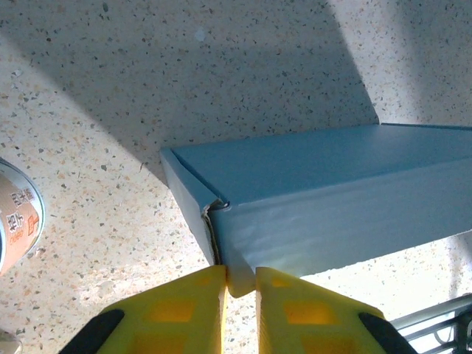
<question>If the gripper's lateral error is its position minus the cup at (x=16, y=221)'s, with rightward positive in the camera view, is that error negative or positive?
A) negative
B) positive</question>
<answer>B)</answer>
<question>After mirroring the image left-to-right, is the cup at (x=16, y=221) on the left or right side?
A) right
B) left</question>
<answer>A)</answer>
